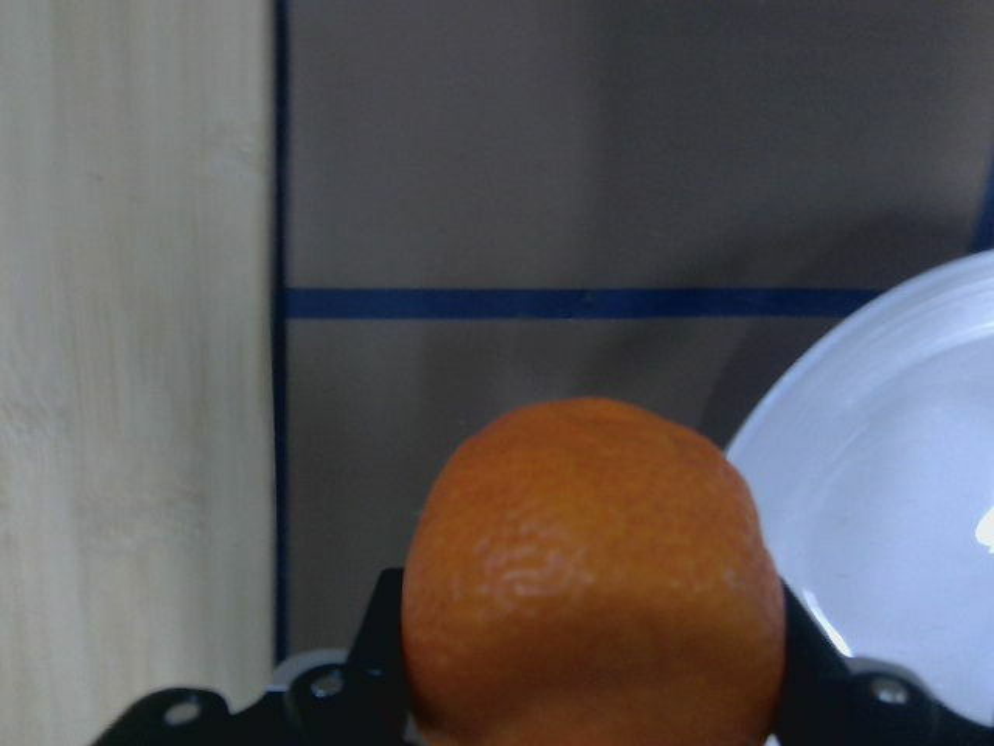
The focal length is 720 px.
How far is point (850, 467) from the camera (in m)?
0.25
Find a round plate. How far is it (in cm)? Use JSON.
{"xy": [864, 454], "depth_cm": 25.1}
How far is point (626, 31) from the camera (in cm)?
21.7
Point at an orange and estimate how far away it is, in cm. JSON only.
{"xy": [595, 594], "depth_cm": 10.8}
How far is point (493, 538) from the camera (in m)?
0.11
